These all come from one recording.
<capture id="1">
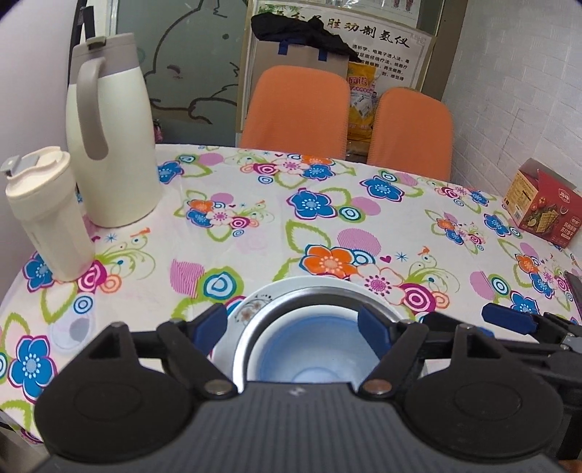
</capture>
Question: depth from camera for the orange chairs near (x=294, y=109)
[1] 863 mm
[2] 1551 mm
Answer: [1] 863 mm

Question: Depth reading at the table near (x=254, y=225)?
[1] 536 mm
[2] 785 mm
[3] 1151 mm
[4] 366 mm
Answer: [4] 366 mm

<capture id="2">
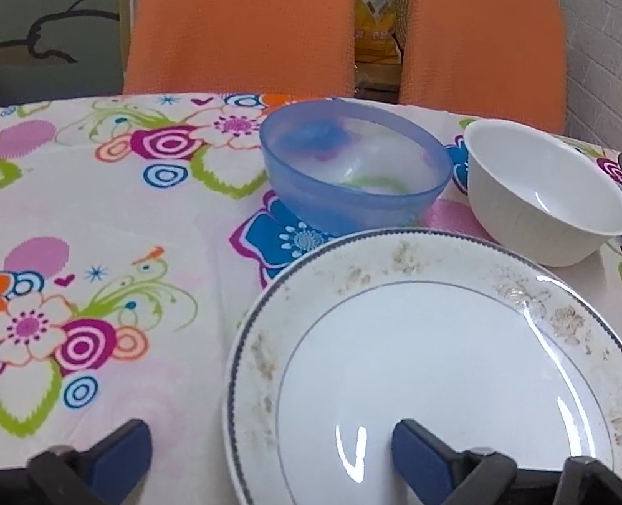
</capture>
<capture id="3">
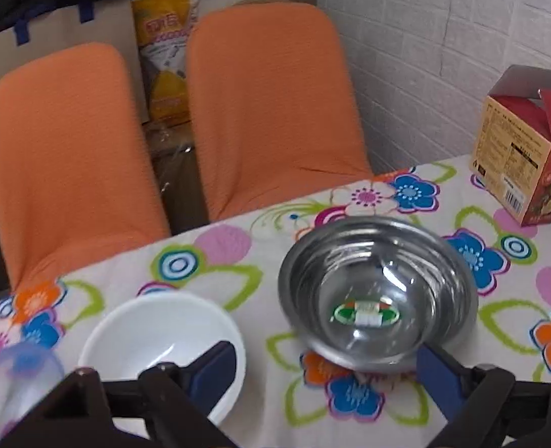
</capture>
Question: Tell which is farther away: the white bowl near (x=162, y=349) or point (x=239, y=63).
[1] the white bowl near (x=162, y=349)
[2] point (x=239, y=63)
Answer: [2] point (x=239, y=63)

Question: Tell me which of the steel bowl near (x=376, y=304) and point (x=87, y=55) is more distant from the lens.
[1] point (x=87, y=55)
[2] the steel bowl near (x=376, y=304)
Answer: [1] point (x=87, y=55)

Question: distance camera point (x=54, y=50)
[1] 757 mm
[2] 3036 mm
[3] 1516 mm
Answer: [1] 757 mm

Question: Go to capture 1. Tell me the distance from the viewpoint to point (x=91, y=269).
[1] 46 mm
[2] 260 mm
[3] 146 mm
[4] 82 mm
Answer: [2] 260 mm

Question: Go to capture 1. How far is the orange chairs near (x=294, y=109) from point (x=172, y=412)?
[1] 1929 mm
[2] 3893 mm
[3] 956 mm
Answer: [3] 956 mm

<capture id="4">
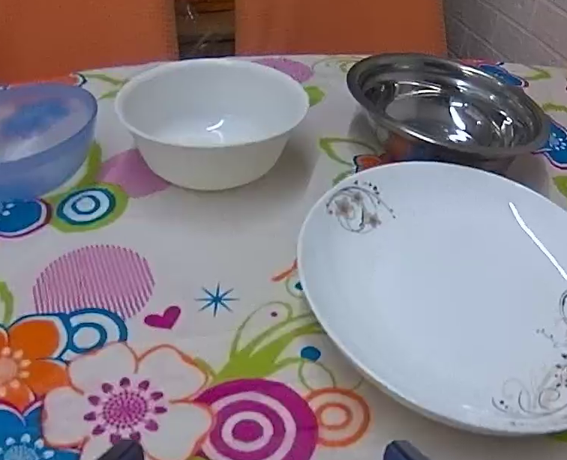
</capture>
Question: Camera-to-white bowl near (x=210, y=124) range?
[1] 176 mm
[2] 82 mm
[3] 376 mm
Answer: [3] 376 mm

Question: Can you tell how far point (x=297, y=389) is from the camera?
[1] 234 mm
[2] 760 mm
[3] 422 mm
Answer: [1] 234 mm

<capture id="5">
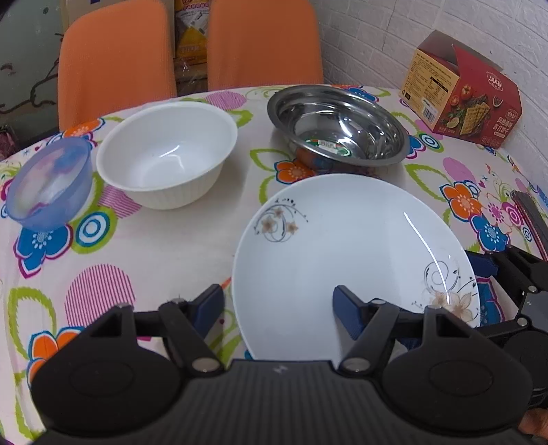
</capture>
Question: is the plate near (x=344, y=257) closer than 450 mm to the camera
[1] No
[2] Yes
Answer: [2] Yes

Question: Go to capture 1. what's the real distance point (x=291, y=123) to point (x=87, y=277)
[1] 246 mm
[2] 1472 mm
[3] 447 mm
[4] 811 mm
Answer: [4] 811 mm

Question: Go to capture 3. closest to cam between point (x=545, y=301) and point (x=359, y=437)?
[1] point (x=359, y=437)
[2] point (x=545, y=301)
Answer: [1] point (x=359, y=437)

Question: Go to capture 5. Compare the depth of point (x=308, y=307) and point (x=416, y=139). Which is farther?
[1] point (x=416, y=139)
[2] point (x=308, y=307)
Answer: [1] point (x=416, y=139)

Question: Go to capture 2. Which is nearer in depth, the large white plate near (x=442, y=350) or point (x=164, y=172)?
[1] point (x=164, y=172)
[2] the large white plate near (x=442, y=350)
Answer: [2] the large white plate near (x=442, y=350)

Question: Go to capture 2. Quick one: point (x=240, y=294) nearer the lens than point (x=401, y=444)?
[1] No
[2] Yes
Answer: [1] No

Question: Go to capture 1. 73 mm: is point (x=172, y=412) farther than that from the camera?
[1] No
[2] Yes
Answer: [1] No

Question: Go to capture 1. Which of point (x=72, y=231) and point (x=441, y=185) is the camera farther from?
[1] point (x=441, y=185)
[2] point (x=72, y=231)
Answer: [1] point (x=441, y=185)

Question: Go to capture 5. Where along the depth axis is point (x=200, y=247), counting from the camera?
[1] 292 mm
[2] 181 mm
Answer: [2] 181 mm

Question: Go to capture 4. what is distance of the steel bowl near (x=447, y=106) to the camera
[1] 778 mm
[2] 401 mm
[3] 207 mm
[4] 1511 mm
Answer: [2] 401 mm

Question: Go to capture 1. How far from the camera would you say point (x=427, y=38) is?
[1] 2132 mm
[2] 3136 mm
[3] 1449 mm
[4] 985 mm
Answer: [4] 985 mm

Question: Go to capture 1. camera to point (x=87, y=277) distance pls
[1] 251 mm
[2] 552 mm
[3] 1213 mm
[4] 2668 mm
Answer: [1] 251 mm

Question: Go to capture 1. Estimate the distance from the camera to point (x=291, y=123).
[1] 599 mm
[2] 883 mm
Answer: [2] 883 mm

